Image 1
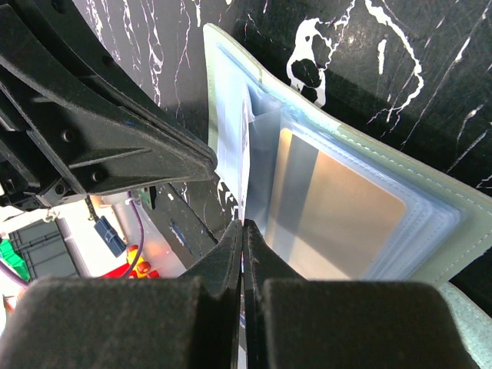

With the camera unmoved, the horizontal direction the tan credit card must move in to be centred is left.
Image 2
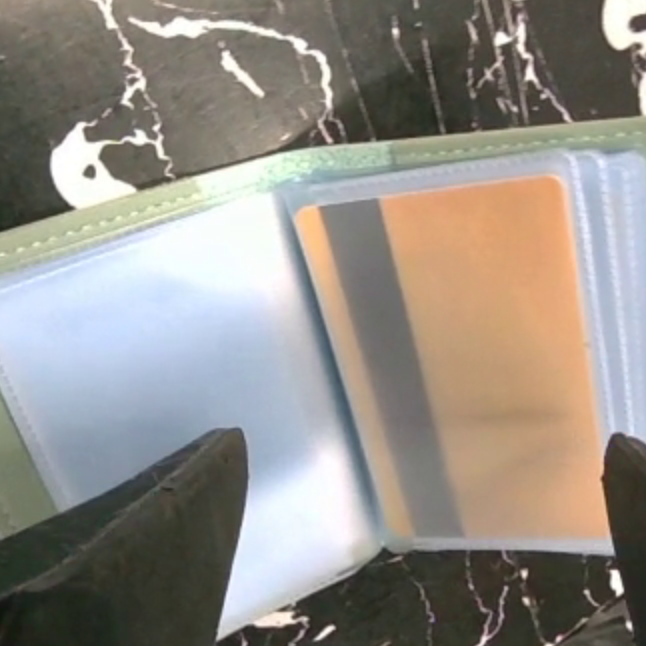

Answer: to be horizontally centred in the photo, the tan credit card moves left.
